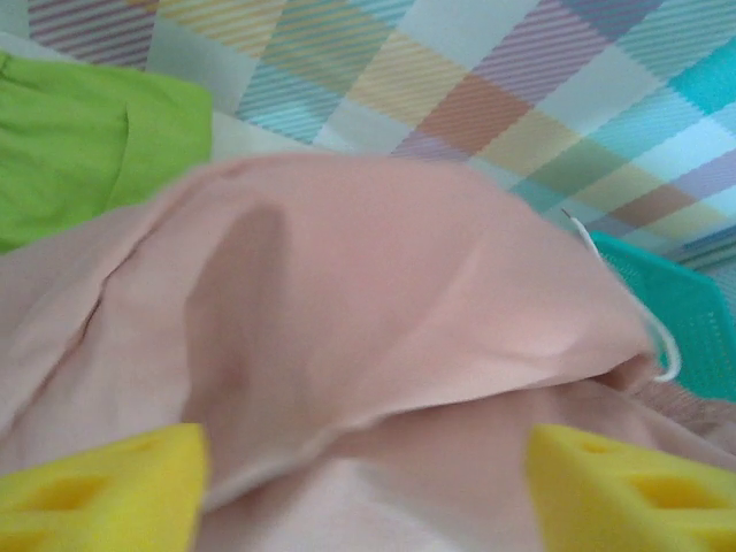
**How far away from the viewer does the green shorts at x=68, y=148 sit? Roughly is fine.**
about 0.31 m

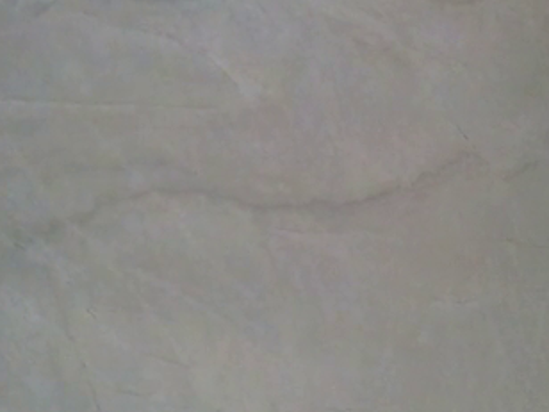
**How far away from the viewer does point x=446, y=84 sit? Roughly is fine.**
about 0.46 m

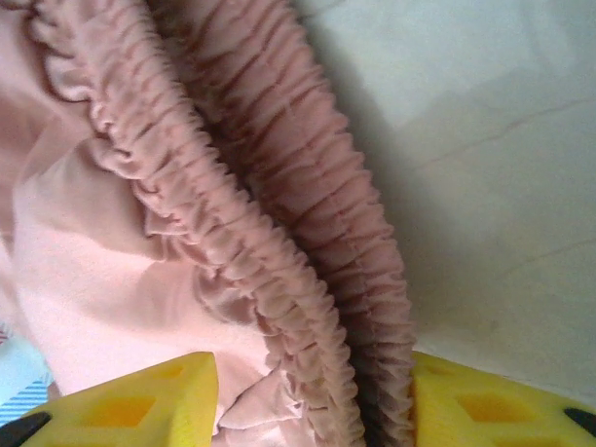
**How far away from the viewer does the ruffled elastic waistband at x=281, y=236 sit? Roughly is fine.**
about 0.08 m

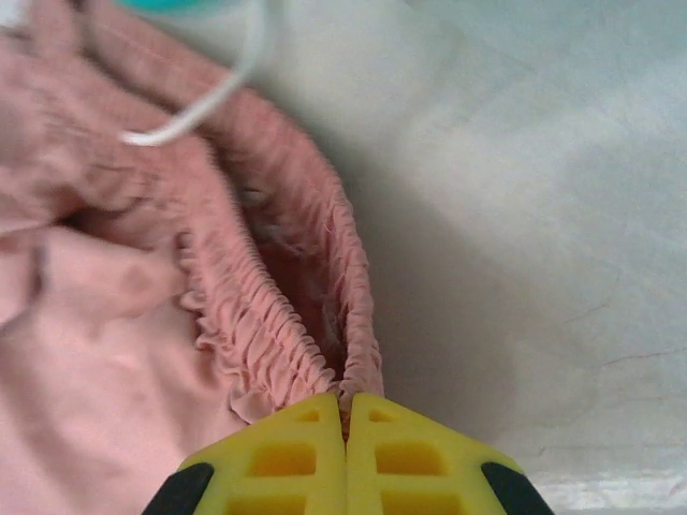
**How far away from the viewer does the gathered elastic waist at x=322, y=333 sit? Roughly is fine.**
about 0.14 m

